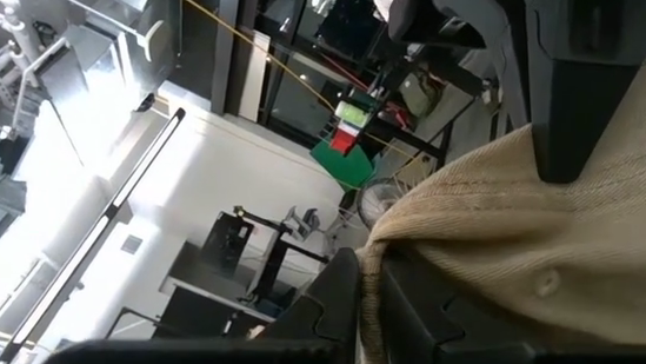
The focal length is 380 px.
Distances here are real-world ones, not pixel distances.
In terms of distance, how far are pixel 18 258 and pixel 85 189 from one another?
0.936 m

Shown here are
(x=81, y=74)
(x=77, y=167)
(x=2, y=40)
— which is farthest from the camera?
(x=77, y=167)

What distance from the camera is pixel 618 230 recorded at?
10.4cm

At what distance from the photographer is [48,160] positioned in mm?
2953

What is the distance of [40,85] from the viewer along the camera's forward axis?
2.587 metres

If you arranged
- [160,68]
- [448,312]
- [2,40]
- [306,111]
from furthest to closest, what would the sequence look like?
[306,111] > [160,68] > [2,40] > [448,312]

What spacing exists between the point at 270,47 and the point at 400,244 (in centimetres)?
418.7

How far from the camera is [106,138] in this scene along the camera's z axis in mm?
3747

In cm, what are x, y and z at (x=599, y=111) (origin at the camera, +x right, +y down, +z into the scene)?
(8.1, -2.1, 11.0)

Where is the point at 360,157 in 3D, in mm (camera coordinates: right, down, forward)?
(445, -285, 4470)

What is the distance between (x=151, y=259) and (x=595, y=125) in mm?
4484

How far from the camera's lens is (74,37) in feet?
9.532

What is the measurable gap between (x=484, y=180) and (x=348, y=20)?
3792 mm

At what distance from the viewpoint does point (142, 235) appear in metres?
4.176

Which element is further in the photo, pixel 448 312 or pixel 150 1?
pixel 150 1

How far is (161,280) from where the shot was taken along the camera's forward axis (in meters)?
4.017

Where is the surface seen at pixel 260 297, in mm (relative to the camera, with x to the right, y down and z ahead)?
(-539, 1003, 3283)

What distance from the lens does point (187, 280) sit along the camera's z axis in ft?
12.572

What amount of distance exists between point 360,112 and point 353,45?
3.434ft

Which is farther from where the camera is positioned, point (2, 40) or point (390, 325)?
point (2, 40)

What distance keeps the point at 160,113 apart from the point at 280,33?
1.715 metres

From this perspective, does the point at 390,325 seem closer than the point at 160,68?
Yes

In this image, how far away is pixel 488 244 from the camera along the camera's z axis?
0.106m
